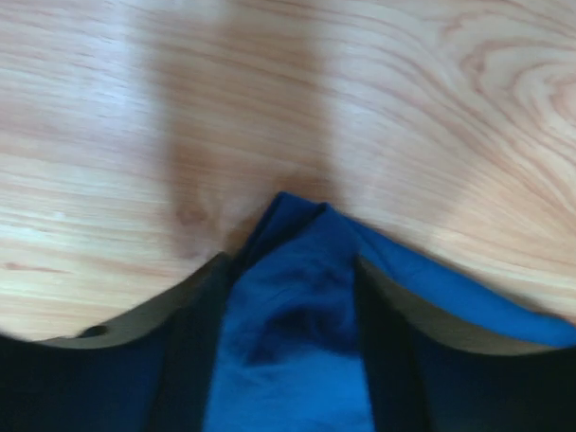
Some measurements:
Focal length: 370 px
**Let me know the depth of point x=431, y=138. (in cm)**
It's about 13.1 centimeters away.

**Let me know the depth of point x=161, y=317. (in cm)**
It's about 8.5 centimeters away.

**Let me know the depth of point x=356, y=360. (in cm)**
It's about 17.8 centimeters away.

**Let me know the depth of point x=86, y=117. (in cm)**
It's about 11.1 centimeters away.

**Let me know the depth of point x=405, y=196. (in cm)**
It's about 14.5 centimeters away.

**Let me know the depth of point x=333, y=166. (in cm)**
It's about 13.2 centimeters away.

